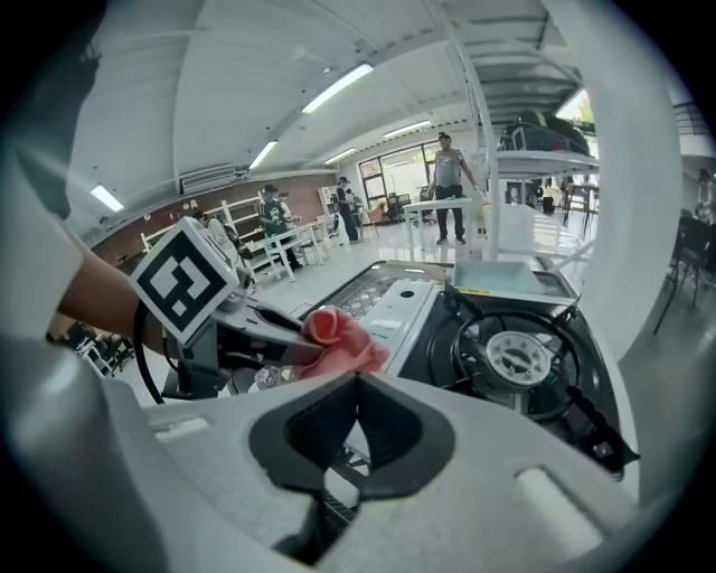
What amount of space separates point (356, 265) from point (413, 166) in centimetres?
387.2

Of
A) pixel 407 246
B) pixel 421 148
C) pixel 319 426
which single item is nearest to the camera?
pixel 319 426

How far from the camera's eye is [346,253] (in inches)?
135.61

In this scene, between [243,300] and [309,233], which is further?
[309,233]

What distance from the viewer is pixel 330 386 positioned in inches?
3.16

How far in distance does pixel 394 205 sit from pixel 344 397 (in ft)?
18.04

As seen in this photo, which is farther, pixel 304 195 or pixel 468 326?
pixel 304 195

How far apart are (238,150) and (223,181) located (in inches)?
40.48

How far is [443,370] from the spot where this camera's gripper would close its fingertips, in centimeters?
9.7

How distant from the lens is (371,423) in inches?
3.31

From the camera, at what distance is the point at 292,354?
6.11 inches

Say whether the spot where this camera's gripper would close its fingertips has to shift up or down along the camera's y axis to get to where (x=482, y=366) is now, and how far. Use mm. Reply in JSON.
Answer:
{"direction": "down", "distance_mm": 20}

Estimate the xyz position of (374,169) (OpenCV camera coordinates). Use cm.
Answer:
(42.7, -372.7, 461.2)

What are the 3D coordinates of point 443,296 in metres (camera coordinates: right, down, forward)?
(0.128, 0.012, 0.243)

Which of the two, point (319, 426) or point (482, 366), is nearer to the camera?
point (319, 426)

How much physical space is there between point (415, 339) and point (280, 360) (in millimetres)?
146

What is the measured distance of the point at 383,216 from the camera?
197.51 inches

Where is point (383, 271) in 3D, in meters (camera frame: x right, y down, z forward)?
(0.082, -0.062, 0.603)

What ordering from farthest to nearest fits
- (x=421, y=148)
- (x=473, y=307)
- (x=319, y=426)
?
(x=421, y=148) > (x=473, y=307) > (x=319, y=426)

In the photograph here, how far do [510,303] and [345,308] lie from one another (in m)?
0.36

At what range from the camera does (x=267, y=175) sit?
382.0 centimetres

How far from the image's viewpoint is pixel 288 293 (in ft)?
7.71

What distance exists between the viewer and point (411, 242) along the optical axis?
2.22 m

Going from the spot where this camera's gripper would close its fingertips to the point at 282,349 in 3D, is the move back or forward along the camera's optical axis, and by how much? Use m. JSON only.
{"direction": "forward", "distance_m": 0.040}

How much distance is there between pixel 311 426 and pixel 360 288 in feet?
1.55

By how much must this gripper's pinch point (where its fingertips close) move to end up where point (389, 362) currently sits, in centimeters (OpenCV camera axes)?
(3.7, 2.2, 5.6)

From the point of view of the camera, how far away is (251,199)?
11.580ft
